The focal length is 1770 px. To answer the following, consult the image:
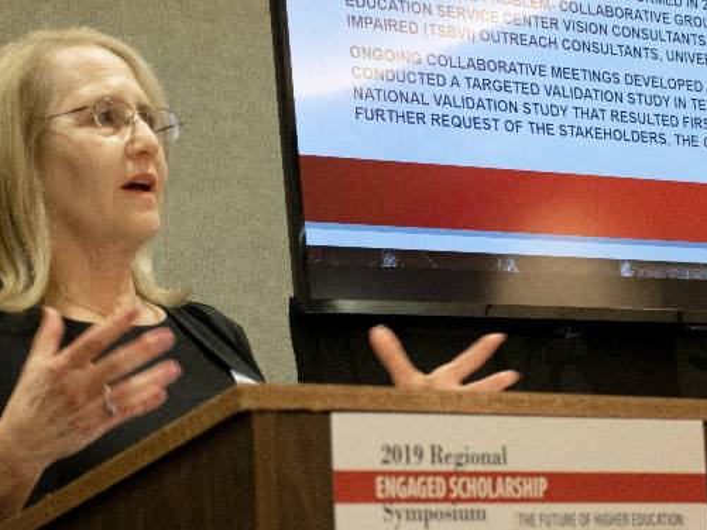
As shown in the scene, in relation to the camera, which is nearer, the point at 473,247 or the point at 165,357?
the point at 165,357

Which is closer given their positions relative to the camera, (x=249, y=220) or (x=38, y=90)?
(x=38, y=90)

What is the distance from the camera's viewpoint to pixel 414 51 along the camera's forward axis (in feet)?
8.58

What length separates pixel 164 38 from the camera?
9.72ft

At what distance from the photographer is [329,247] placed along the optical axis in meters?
2.49

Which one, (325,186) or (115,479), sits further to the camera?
(325,186)

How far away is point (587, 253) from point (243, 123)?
686mm

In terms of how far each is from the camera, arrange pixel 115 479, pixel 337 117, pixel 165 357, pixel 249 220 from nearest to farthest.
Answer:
pixel 115 479
pixel 165 357
pixel 337 117
pixel 249 220

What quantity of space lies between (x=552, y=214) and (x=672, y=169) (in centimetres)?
24

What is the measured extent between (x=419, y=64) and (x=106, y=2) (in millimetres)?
607

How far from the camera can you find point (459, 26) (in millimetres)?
2657

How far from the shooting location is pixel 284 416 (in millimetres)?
1229

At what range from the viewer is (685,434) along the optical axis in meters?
1.38

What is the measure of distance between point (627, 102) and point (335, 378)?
643mm

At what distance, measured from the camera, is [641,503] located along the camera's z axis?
1.35 metres

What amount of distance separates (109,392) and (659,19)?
1.64 m

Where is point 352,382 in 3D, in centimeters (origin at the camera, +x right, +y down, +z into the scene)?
(0, 17, 255)

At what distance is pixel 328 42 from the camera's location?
8.35 ft

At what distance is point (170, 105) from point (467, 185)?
2.00 feet

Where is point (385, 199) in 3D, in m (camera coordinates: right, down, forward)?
(0.05, -0.09, 2.53)

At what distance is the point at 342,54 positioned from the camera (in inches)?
101

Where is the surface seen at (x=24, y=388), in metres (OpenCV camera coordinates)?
(-0.26, 0.10, 1.40)

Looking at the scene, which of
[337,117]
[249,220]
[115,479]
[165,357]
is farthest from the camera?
[249,220]
